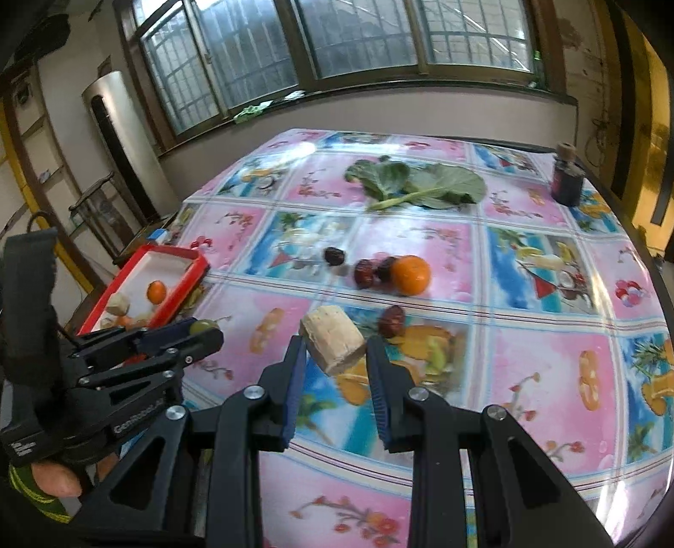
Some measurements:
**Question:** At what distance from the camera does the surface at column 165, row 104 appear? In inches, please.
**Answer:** 56.6 inches

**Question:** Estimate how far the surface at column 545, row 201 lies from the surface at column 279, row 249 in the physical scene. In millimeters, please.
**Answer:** 399 millimeters

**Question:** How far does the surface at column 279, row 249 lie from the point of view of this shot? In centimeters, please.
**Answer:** 33.5 centimeters

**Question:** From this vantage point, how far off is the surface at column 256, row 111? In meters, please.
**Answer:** 1.208 meters

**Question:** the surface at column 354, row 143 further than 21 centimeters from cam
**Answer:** yep

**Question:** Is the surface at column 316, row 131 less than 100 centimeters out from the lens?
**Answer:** yep

